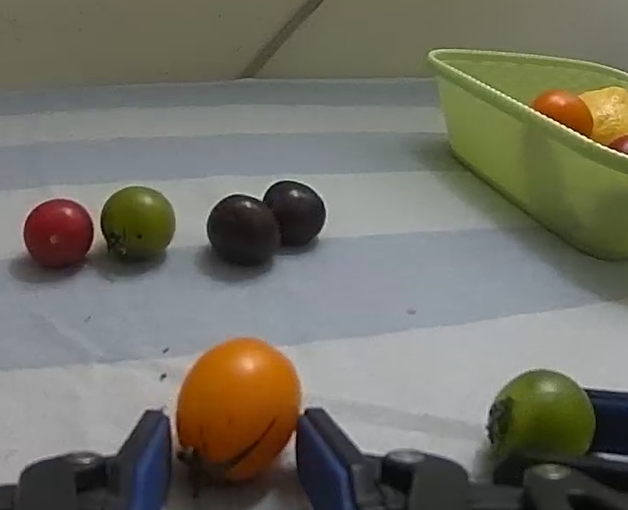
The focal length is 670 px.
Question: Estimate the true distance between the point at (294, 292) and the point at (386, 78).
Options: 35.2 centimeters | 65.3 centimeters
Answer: 35.2 centimeters

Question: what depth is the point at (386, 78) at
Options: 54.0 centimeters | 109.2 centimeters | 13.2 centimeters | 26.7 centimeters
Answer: 54.0 centimeters

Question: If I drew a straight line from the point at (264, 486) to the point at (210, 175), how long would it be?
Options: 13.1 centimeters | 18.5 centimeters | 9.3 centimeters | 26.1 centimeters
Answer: 18.5 centimeters

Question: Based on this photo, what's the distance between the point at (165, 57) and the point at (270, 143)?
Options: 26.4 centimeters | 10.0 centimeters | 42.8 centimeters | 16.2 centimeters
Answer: 16.2 centimeters

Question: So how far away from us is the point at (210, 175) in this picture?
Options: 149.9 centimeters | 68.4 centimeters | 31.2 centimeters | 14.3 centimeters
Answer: 31.2 centimeters

